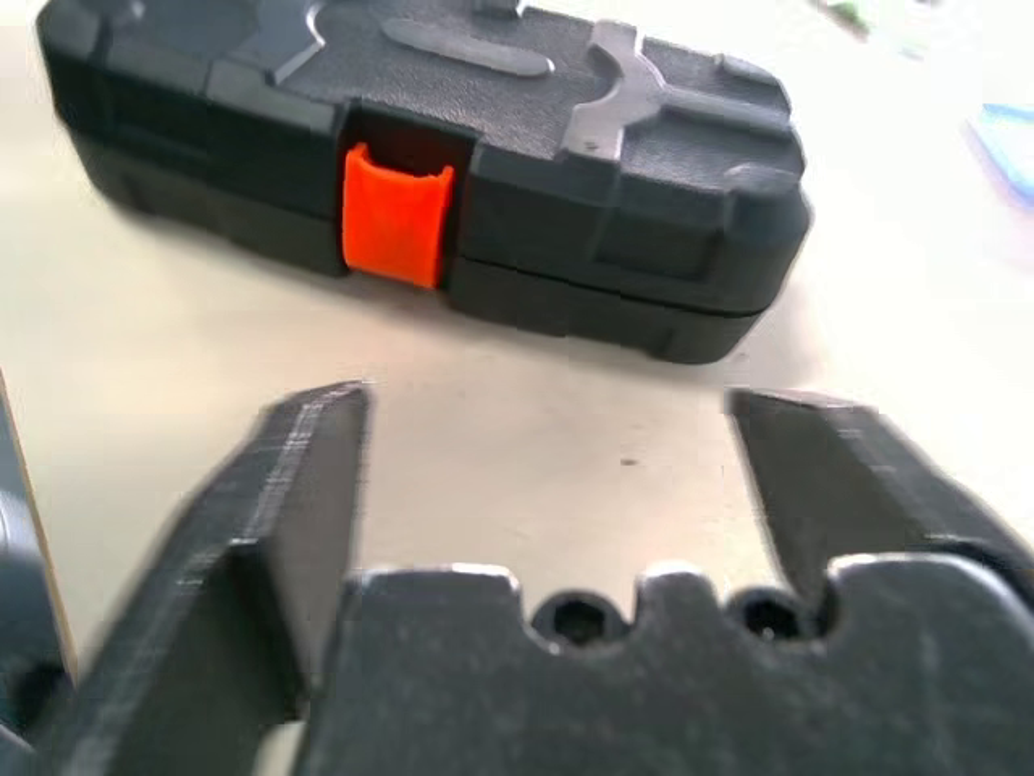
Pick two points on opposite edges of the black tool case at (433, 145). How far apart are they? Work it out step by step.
True size ≈ 22.2 cm
Opposite edges: (42, 57), (807, 229)
Size in the image = √((807 − 42)² + (229 − 57)²) = 784 px
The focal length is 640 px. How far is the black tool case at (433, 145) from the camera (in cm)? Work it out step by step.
Distance from the camera = focal length × true size ÷ size in the image = 640 × 22.2 ÷ 784 = 18.1 cm
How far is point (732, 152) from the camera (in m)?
0.186
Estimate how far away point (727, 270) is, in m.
0.175
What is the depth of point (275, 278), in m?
0.202
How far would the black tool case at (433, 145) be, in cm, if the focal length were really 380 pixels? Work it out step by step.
Distance from the camera = focal length × true size ÷ size in the image = 380 × 22.2 ÷ 784 = 10.8 cm
